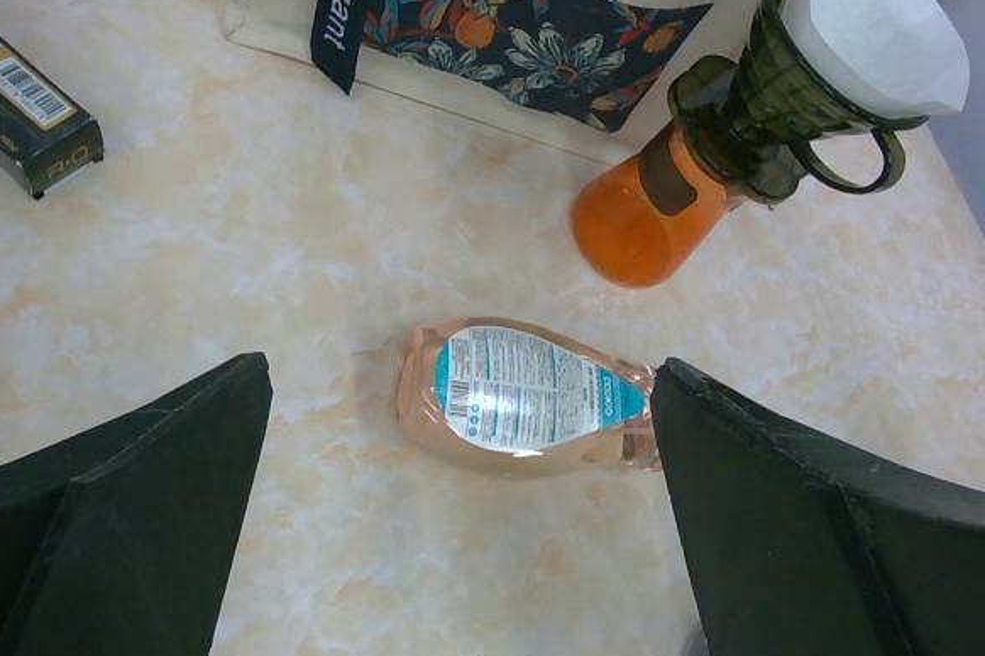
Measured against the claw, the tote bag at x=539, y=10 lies right.
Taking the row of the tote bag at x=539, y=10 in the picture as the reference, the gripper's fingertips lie below it.
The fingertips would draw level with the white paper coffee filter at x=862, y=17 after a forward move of 20 cm.
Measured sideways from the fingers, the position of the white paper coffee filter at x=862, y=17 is 18 cm right.
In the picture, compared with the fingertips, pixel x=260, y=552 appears lower.
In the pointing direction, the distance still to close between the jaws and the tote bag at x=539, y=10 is 30 cm.
